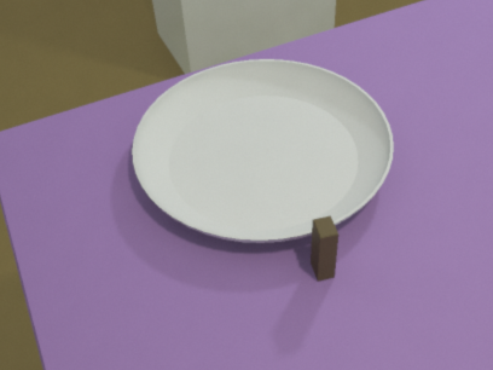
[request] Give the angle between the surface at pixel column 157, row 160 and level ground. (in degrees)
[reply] 32
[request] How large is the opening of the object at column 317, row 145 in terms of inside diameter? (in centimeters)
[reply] 24.2
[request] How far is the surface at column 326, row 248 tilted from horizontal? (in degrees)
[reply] 90
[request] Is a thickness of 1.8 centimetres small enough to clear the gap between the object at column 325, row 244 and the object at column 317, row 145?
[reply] nope
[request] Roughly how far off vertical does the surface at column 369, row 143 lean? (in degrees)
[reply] 57
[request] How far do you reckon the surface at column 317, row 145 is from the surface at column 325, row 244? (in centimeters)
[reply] 16.5
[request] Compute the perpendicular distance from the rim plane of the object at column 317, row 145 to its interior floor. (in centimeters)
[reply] 2.6
